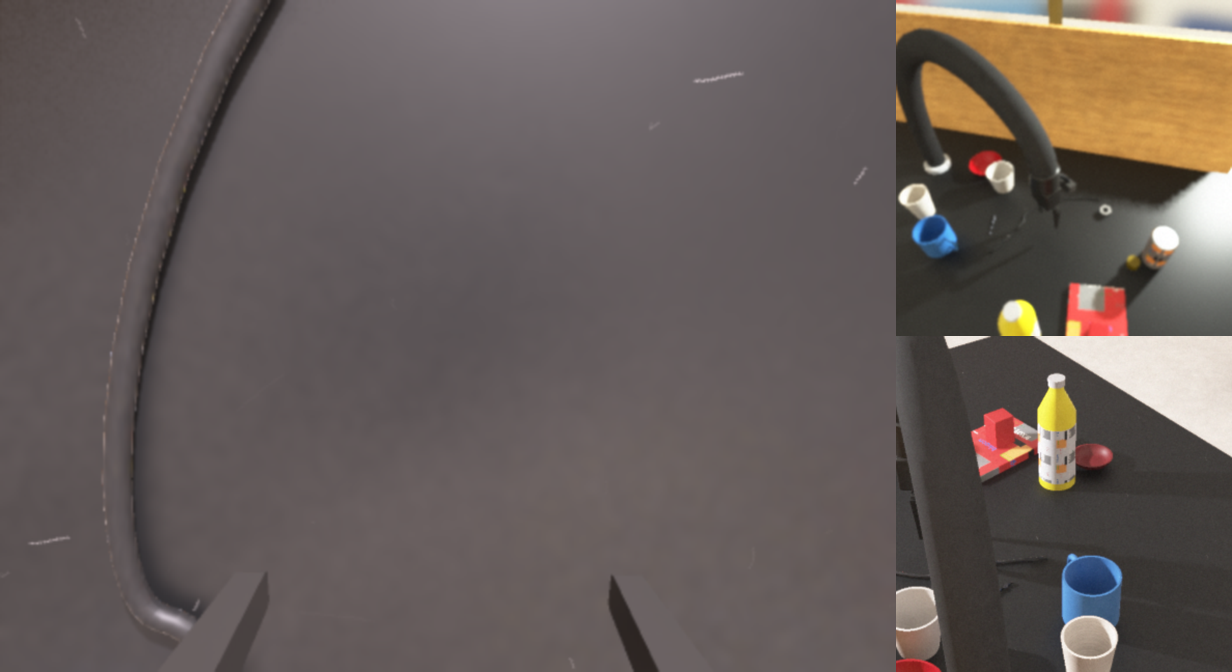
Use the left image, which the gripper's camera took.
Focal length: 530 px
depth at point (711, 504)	0.148m
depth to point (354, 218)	0.128m
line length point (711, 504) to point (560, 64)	0.122m
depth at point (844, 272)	0.134m
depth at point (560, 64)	0.121m
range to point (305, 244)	0.129m
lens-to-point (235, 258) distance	0.129m
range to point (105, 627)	0.153m
